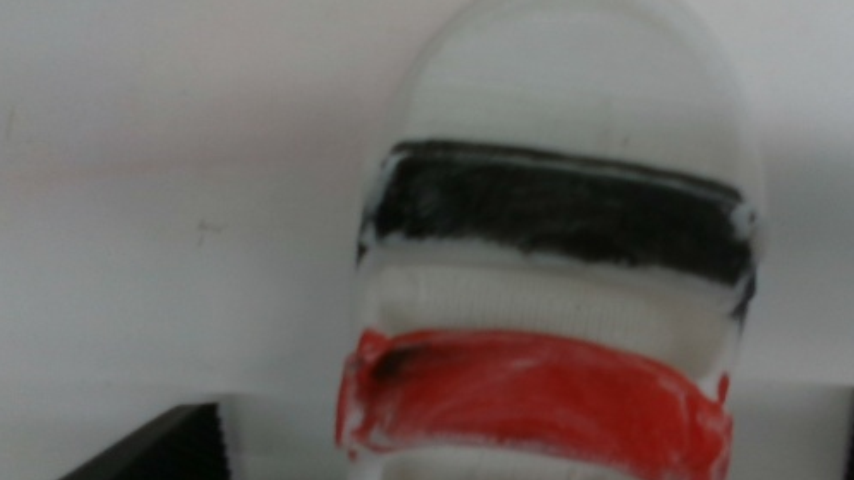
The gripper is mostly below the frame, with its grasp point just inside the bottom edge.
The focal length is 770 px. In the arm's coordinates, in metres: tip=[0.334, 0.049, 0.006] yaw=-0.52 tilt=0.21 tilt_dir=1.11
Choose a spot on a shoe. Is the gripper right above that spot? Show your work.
Shoe: pixel (558, 264)
Going straight down, the gripper lands at: (551, 459)
Gap right in the picture ≈ 0.000 m
Gap up in the picture ≈ 0.034 m
Picture right, in the arm's axes = (cos(yaw), sin(yaw)) = (cos(-0.52), sin(-0.52)) = (0.868, -0.497)
Picture up, in the arm's axes = (-sin(yaw), cos(yaw)) = (0.497, 0.868)
Move = gap right × picture right + gap up × picture up = 0.000 × (0.868, -0.497) + 0.034 × (0.497, 0.868) = (0.017, 0.030) m
Goal = tip + move = (0.334, 0.049) + (0.017, 0.030) = (0.351, 0.079) m
Distance to move = √(0.017² + 0.030²) = 0.034 m
Lined up (within 0.02 m)? 0.034 ≥ 0.02, so no
